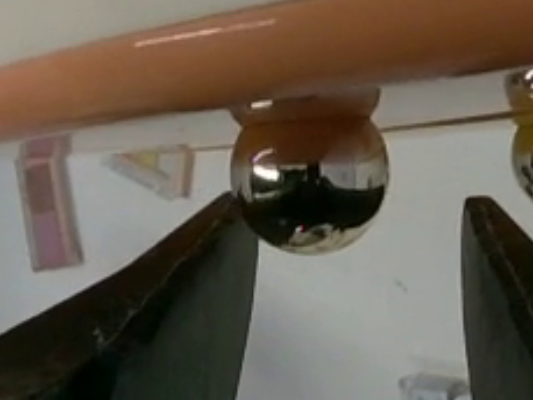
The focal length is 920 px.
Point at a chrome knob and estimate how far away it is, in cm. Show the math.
Pixel: (310, 182)
Endpoints: (233, 187), (385, 187)
Size in the image = 385 − 233 = 152 px
True size ≈ 2.0 cm
Distance from the camera = focal length × true size ÷ size in the image = 920 × 2.0 ÷ 152 = 12.1 cm
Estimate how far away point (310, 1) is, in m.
0.071
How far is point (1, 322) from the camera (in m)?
0.646
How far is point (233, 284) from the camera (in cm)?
13.4
